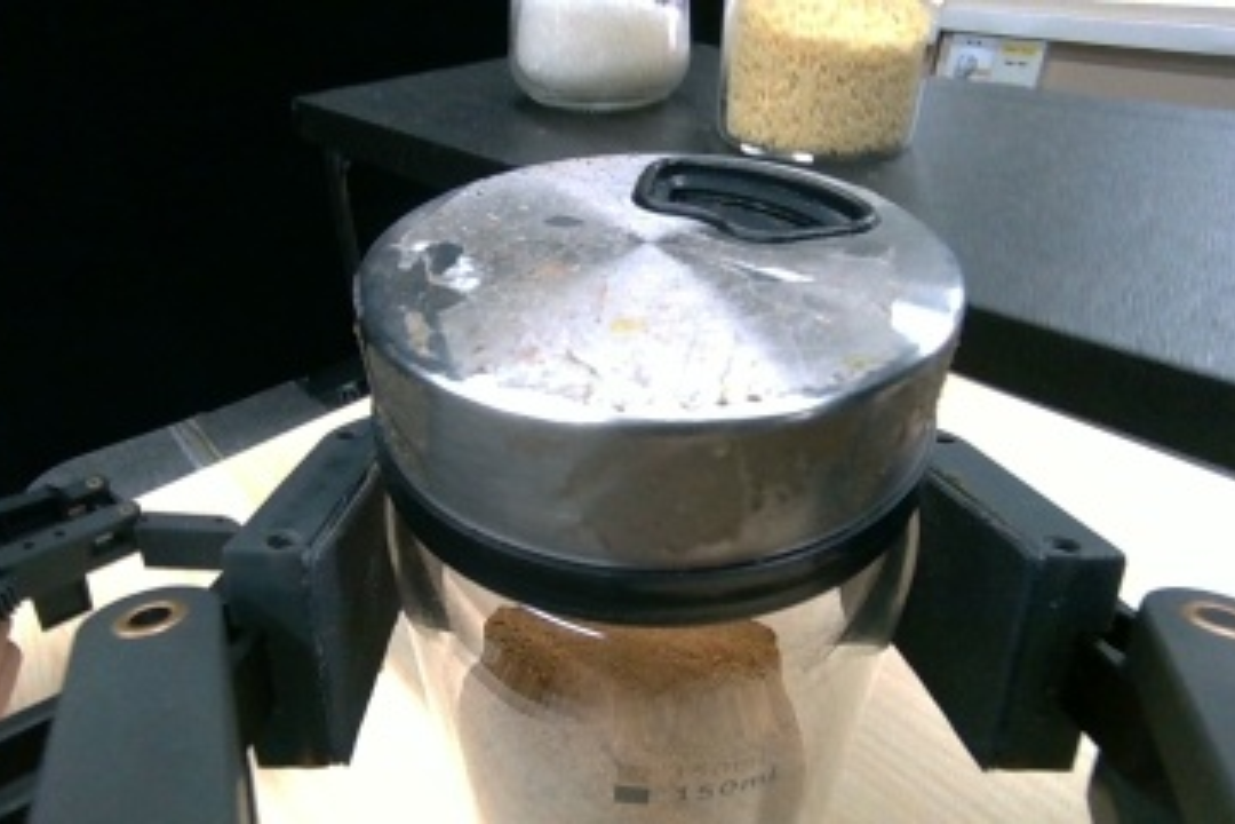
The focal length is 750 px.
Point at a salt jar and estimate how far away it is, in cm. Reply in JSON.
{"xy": [598, 49], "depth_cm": 25.2}
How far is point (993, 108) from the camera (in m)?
0.261
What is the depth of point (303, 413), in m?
1.466
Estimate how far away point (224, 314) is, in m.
1.287
